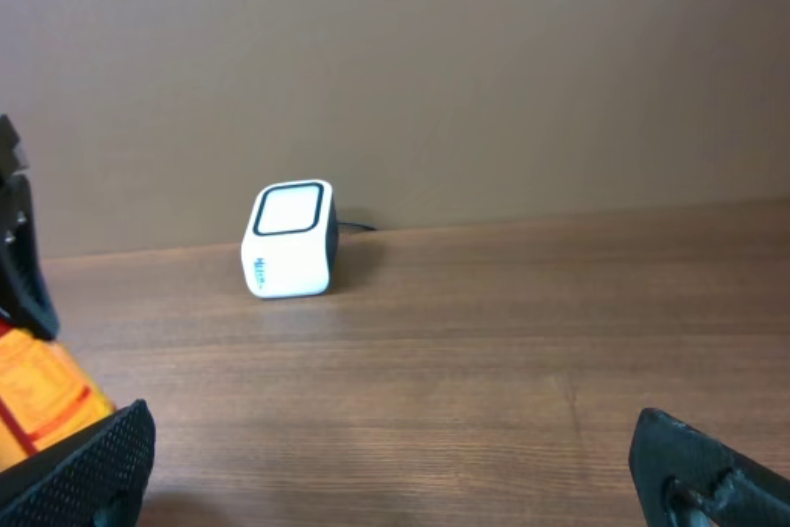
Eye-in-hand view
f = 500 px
Along where the gripper points, the separation between its tips and the bottle is 0.092m.
Laterally, the bottle lies away from the gripper tips by 0.159m left.
